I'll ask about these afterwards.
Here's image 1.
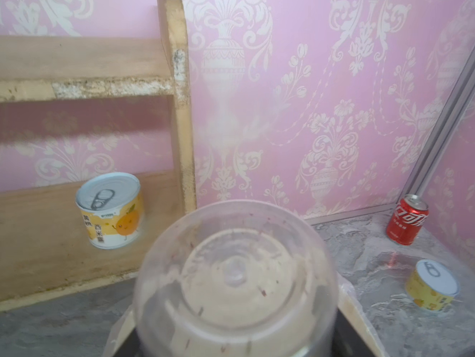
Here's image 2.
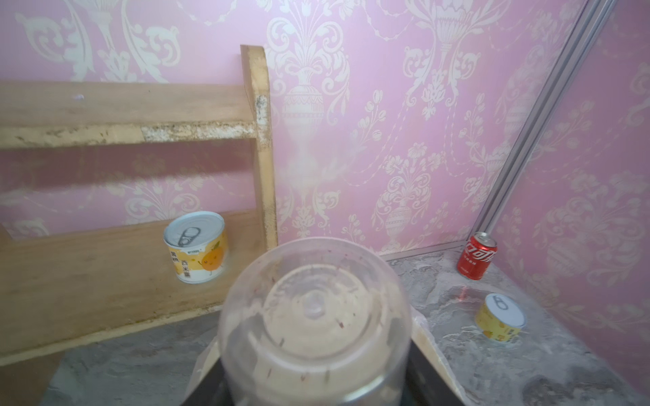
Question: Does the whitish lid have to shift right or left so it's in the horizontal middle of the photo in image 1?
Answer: left

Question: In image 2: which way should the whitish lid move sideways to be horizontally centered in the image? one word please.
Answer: left

